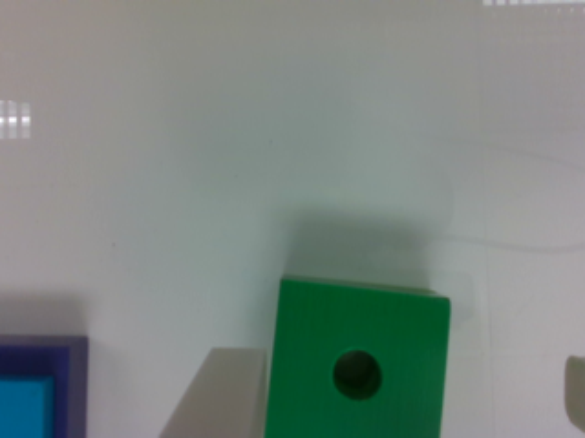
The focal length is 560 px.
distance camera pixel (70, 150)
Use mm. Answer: roughly 223 millimeters
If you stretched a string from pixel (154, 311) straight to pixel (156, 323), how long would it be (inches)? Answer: roughly 0.2 inches
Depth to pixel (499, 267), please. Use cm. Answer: roughly 22.1 centimeters
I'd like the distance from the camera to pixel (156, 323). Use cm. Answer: roughly 22.1 centimeters
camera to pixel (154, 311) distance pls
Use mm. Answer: roughly 221 millimeters
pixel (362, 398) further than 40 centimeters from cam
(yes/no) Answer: no
